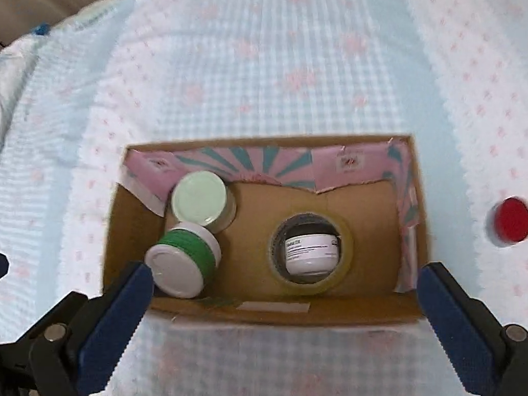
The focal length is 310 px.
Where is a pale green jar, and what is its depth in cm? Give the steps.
Pixel: (201, 199)
Opposite edges: (196, 224), (214, 173)
Span in the image = √((214 − 196)² + (224 − 173)²) = 54 px
Real span ≈ 6.0 cm
Depth = focal length × real span ÷ span in the image = 310 × 6.0 ÷ 54 = 34.4 cm
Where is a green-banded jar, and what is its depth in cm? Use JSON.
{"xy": [180, 269], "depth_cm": 29.4}
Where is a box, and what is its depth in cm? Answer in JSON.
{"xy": [282, 310], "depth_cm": 25.2}
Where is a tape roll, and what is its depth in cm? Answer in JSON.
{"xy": [345, 254], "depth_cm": 30.1}
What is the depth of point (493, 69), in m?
0.366
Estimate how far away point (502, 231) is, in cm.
27.3
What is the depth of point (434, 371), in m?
0.254
